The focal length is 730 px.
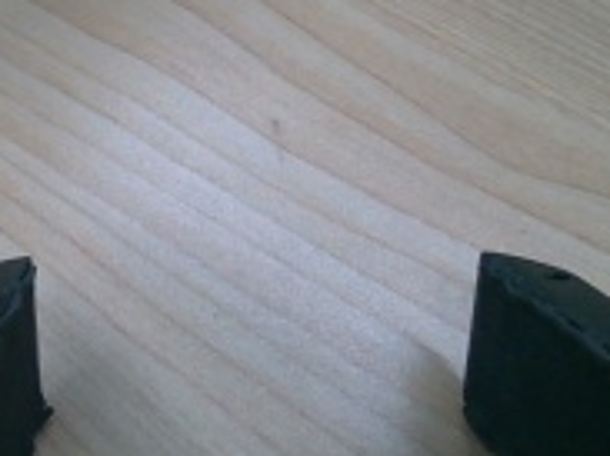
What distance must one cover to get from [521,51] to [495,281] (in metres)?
0.077

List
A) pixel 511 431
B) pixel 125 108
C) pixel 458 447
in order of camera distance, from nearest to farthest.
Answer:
pixel 511 431, pixel 458 447, pixel 125 108

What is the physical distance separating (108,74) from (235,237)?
1.71 inches

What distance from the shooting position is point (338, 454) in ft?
0.336

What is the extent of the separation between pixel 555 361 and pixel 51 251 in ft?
0.249

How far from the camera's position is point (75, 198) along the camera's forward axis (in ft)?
0.392

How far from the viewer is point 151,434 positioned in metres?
0.100

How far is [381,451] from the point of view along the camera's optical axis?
0.103 meters

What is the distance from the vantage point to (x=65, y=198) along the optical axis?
0.119 meters

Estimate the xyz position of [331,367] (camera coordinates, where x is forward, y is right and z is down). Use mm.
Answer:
(109, 4, 21)

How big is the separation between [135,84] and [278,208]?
0.038m

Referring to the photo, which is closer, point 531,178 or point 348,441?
point 348,441

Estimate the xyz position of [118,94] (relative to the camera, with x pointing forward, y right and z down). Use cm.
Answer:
(13.3, -3.5, -2.5)

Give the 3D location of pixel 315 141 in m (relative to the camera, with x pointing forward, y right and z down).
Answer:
(0.132, 0.001, -0.015)

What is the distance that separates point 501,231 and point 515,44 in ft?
0.148

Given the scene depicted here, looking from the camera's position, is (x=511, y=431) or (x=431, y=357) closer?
(x=511, y=431)

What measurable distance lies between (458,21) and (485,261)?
77mm

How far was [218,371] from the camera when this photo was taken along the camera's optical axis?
10.6 cm

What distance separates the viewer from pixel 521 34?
0.153 m

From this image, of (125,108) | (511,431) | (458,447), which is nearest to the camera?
(511,431)

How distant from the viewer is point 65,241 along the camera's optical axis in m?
0.115

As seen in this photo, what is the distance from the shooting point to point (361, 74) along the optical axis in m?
0.142

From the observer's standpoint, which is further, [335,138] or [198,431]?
[335,138]
